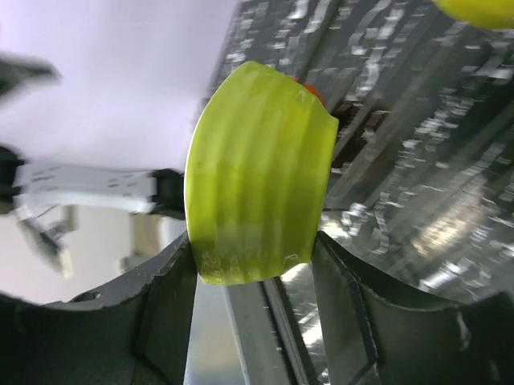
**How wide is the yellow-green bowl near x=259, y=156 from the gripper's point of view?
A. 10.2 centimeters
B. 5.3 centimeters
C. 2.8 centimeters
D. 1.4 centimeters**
B

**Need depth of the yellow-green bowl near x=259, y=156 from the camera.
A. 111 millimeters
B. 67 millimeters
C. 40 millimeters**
A

